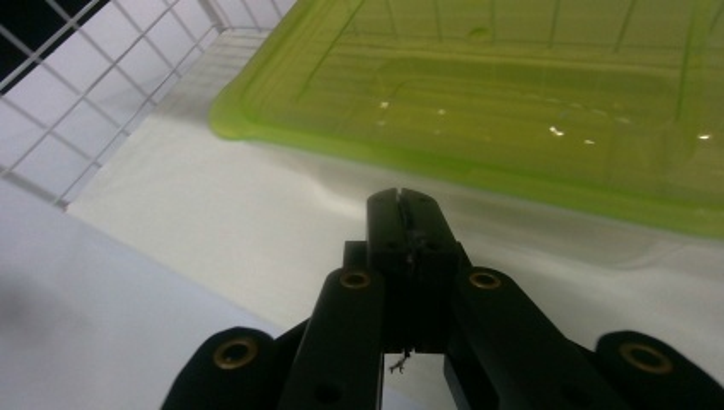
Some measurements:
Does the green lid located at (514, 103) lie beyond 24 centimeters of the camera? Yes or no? No
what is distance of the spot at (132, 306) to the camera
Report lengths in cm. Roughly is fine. 17 centimeters
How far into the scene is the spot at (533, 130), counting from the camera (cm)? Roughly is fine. 14 centimeters
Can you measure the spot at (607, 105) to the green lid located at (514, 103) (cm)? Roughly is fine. 3 centimeters
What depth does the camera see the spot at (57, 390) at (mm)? 160 millimeters
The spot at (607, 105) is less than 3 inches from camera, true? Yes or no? No
